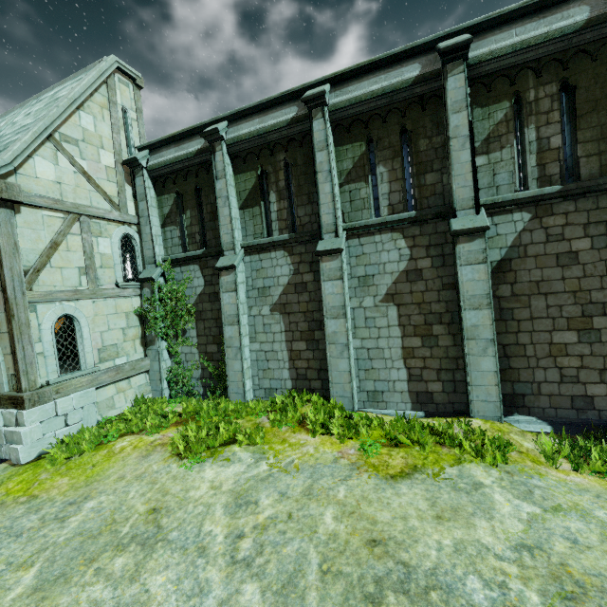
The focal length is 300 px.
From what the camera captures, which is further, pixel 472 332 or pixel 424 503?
pixel 472 332

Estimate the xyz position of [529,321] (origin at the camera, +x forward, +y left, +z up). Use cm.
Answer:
(771, -574, -47)

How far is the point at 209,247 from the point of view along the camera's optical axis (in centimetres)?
1145

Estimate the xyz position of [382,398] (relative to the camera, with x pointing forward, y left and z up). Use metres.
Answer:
(9.04, -2.36, -2.84)

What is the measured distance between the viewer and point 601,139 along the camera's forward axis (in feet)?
23.5

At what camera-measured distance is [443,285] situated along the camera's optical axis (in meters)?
8.46

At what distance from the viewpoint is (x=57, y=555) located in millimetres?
5066

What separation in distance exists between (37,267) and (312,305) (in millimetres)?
8177

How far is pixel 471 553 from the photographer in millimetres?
3914

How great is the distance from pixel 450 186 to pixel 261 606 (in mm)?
9551

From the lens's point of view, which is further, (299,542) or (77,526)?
(77,526)

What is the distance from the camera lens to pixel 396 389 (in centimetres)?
888

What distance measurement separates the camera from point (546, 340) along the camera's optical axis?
298 inches

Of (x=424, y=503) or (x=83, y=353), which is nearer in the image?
(x=424, y=503)

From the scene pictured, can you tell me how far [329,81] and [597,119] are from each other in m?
6.87

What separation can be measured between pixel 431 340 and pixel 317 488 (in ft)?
16.7

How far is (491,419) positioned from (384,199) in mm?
6588

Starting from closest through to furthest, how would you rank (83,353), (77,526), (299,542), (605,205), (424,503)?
1. (299,542)
2. (424,503)
3. (77,526)
4. (605,205)
5. (83,353)

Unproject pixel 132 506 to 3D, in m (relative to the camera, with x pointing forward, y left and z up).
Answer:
(6.02, 3.40, -4.03)

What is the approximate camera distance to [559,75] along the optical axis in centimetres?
734

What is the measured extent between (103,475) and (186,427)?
2.02 m

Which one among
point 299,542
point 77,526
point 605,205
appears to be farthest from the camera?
point 605,205

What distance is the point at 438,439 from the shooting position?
6418 millimetres
